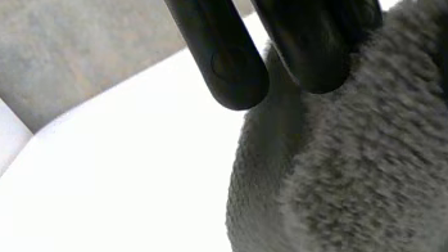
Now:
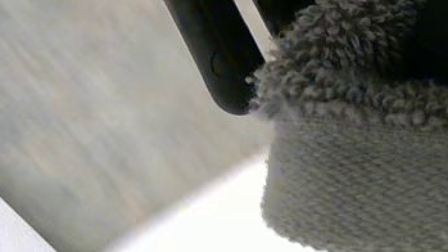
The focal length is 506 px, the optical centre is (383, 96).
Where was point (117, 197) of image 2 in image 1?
[68, 70]
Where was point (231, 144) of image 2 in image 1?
[172, 32]
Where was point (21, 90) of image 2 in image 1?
out of view
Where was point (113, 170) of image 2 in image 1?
[65, 44]
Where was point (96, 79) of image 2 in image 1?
out of view
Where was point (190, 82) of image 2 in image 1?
out of view
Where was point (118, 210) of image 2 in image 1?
[69, 81]
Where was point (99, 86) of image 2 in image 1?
out of view
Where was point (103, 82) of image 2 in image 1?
out of view
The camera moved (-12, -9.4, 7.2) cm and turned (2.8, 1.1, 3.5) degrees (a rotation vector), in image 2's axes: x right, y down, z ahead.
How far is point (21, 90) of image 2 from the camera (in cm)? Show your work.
In image 1: out of view, so can't triangulate
Depth ≈ 51.2 cm
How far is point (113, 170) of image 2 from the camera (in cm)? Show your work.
In image 1: (65, 44)
Lens distortion: small
With the camera's turn undone = (65, 44) rotated by (-2.8, -1.1, -3.5) degrees = (50, 88)
Parallax in y = 88 − 170 = -82 px
Pixels from centre = 88 − 96 = -8 px
Depth = (focal length × move down − pixels from centre × move ahead) / parallax = (506 × (-9.4) − (-8) × 7.2) / (-82) = (-4756.4 − (-57.6)) / (-82) = -4698.8 / (-82) = 57.3 cm
